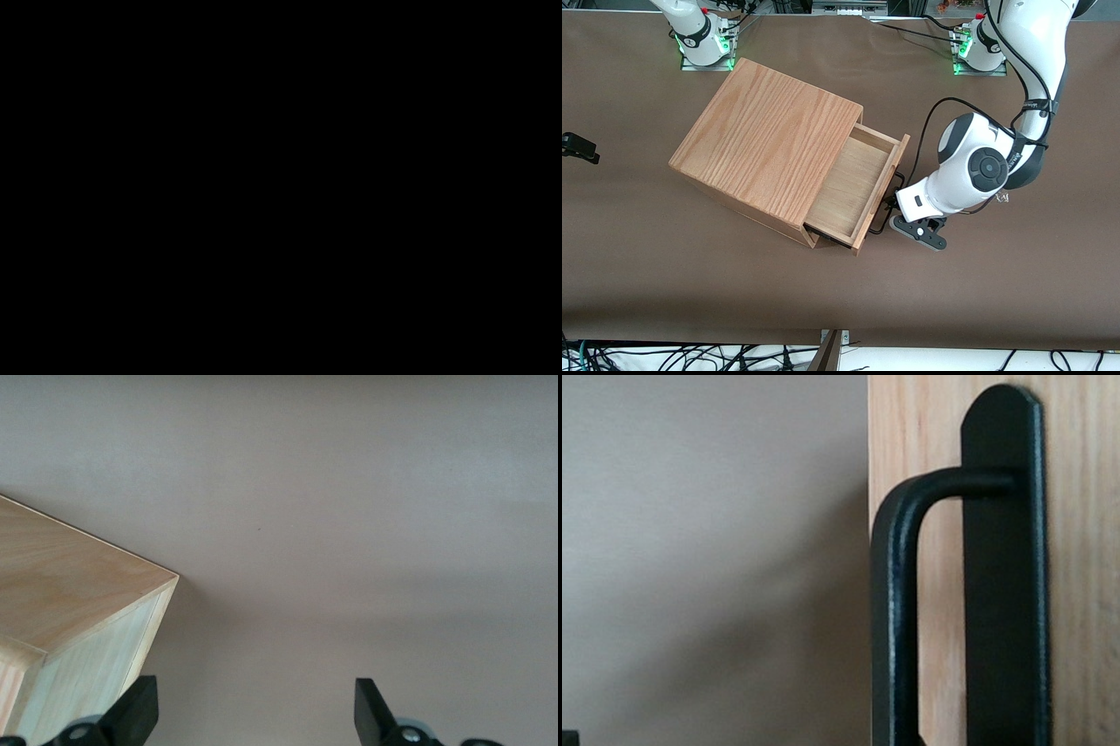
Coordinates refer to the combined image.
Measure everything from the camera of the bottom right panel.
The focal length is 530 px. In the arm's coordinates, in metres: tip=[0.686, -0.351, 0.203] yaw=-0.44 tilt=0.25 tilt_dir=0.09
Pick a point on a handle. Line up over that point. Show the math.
Handle: at (896, 663)
Going straight down, the gripper lands at: (688, 614)
Error right in the picture ~ 0.028 m
Error up in the picture ~ 0.029 m (measured parallel to the ground, though from here the point appears below the landing spot)
Picture right, in the arm's axes = (cos(yaw), sin(yaw)) = (cos(-0.44), sin(-0.44)) = (0.905, -0.426)
Picture up, in the arm's axes = (-sin(yaw), cos(yaw)) = (0.426, 0.905)
Move = error right * picture right + error up * picture up = 0.028 * (0.905, -0.426) + 0.029 * (0.426, 0.905) = (0.038, 0.014) m
Target = tip + move = (0.686, -0.351) + (0.038, 0.014) = (0.724, -0.337) m
Distance to move = sqrt(0.038**2 + 0.014**2) = 0.040 m
Lined up before the move (within 0.02 m)? 0.040 >= 0.02, so no
